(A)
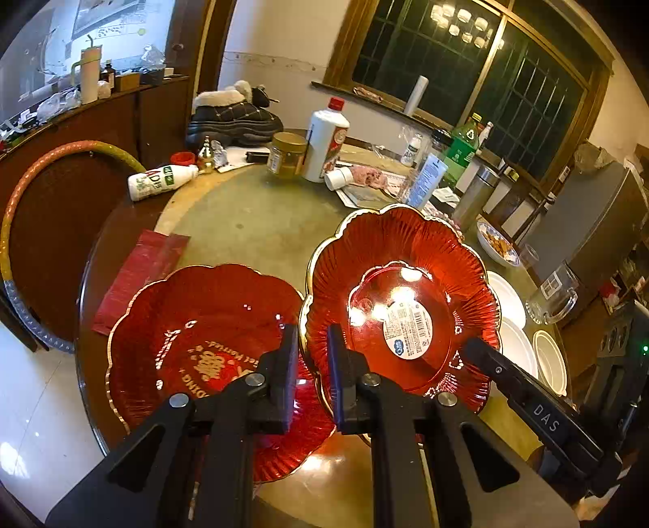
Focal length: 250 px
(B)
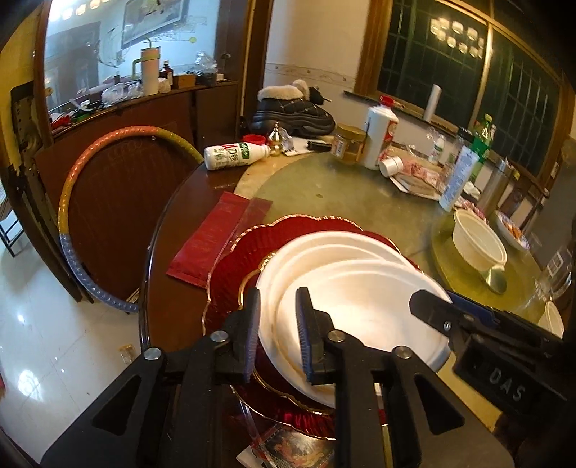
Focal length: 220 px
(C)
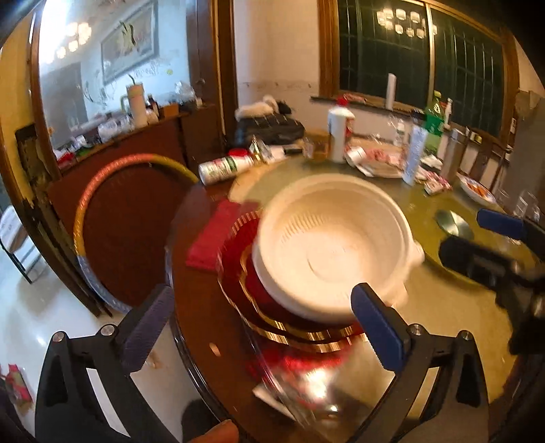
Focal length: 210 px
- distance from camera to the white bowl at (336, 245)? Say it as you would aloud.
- Twenty-one centimetres.
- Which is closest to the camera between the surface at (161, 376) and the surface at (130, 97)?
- The surface at (161, 376).
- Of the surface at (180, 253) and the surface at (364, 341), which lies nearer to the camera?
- The surface at (364, 341).
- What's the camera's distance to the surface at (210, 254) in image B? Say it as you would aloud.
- Twenty-six centimetres.
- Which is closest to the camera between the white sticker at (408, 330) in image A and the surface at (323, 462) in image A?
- The white sticker at (408, 330) in image A.
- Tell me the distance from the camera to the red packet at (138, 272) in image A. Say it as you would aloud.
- Twenty-seven centimetres.
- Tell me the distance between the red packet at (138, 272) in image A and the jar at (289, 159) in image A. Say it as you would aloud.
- Thirty-four centimetres.
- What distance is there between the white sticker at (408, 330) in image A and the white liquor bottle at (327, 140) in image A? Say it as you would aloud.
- Forty-one centimetres.
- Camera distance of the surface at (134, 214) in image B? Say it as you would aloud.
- Ninety-one centimetres.
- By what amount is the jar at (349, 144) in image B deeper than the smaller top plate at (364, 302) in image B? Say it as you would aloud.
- Twenty-nine centimetres.
